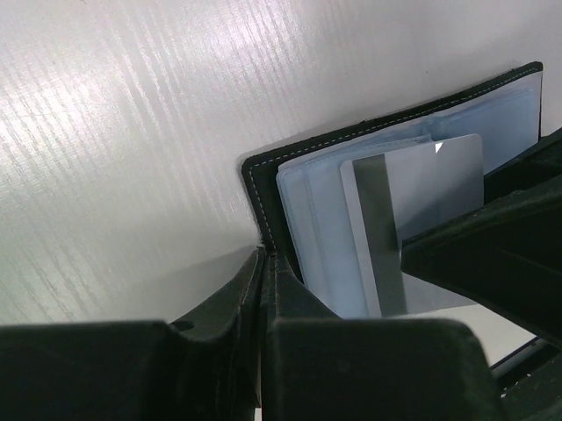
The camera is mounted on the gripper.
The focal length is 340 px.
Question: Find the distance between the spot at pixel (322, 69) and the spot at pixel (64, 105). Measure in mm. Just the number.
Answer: 95

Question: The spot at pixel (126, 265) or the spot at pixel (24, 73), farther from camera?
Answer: spot at pixel (126, 265)

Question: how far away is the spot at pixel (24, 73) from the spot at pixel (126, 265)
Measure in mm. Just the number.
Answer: 73

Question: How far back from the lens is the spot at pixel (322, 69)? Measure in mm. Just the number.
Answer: 139

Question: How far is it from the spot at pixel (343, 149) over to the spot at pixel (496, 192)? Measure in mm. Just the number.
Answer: 64

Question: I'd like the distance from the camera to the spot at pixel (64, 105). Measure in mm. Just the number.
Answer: 114

